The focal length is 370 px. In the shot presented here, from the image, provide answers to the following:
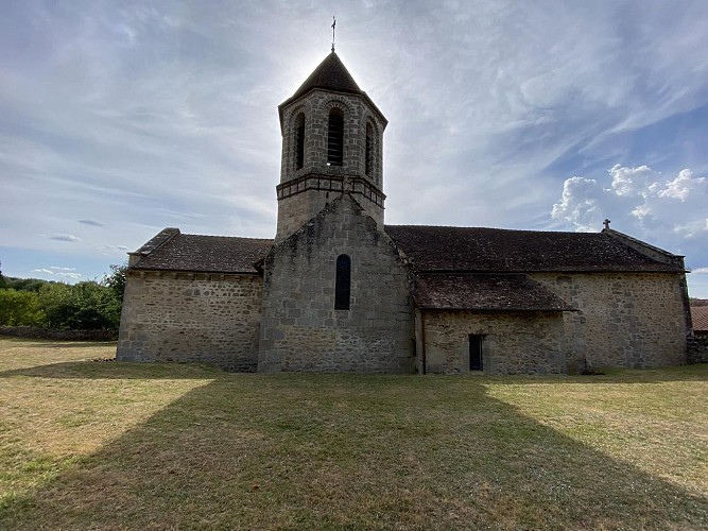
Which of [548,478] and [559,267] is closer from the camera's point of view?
[548,478]

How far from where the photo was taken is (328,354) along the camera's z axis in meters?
11.6

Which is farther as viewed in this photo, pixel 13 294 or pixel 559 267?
pixel 13 294

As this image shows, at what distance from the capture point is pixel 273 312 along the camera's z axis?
456 inches

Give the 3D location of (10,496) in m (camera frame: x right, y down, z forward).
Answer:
(-3.22, 2.16, 3.47)

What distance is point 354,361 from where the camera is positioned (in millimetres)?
11688

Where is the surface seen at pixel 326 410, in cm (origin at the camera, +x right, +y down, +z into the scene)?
(-50, 263, 674)

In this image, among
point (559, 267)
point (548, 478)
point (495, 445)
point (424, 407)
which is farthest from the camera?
point (559, 267)

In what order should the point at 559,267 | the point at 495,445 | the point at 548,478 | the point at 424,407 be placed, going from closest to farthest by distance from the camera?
the point at 548,478, the point at 495,445, the point at 424,407, the point at 559,267

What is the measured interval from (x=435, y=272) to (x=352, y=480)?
11.3 metres

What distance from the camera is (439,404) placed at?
7.44m

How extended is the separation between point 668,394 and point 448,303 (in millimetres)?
5758

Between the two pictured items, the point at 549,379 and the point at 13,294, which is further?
the point at 13,294

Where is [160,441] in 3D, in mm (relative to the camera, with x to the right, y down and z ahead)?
(-2612, 2376, 5012)

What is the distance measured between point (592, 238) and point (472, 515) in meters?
18.8

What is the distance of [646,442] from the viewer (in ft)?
17.6

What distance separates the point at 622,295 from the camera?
15.8m

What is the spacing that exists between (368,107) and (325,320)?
9070mm

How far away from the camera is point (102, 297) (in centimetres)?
2920

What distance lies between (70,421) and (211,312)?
8719mm

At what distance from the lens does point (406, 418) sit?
20.7 ft

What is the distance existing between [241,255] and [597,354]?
1560 centimetres

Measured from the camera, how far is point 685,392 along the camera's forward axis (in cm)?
931
